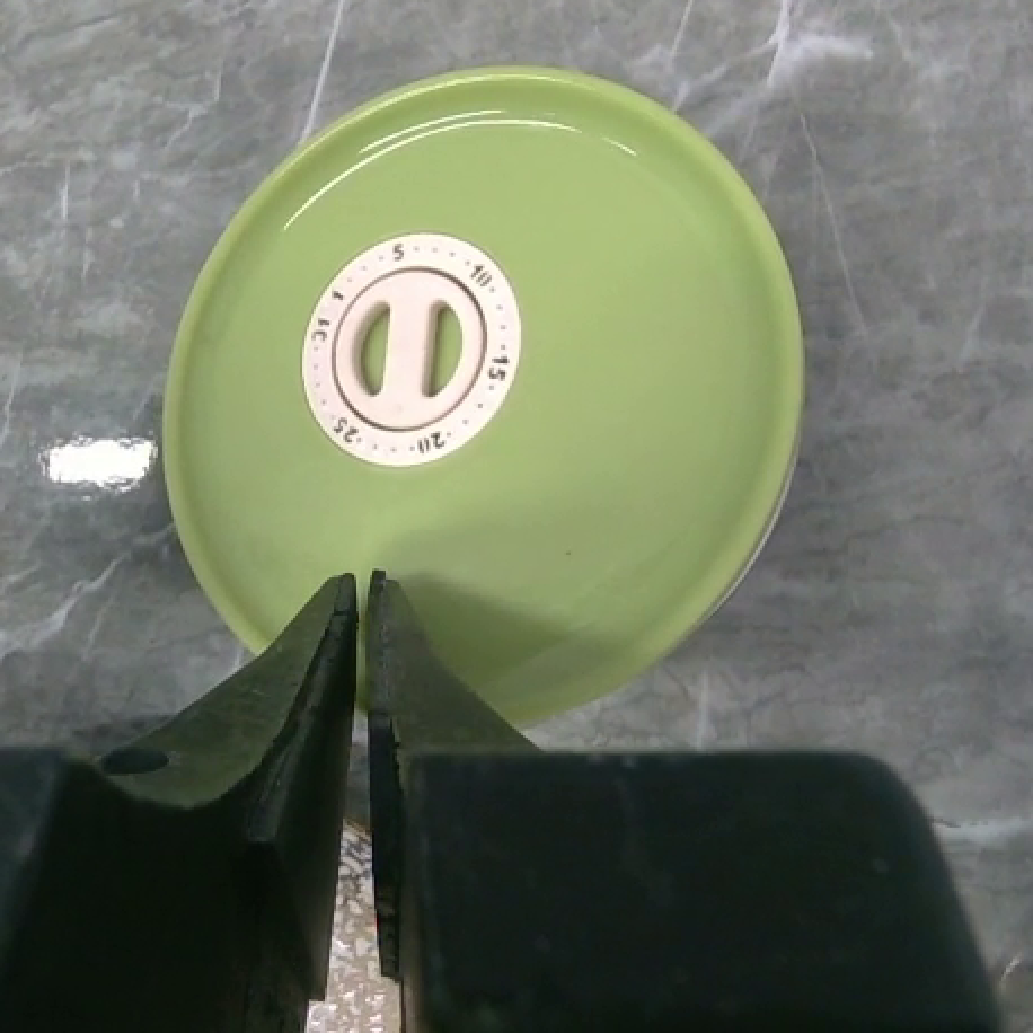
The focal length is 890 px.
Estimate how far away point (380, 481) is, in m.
0.160
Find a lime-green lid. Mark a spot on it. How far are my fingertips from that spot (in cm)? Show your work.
Where the fingertips would meet: at (359, 599), depth ≈ 14.9 cm
Lime-green lid: at (596, 488), depth ≈ 14.8 cm
Ahead = object depth - fingertip depth = 14.8 - 14.9 = -0.1 cm
Right of the fingertips ≈ 4.0 cm
Down from the fingertips ≈ -1.9 cm
Total distance = sqrt(ahead^2 + right^2 + down^2) = sqrt((-0.1)^2 + 4.0^2 + (-1.9)^2) = 4.4 cm
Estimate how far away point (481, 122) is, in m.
0.165
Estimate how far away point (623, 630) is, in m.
0.143
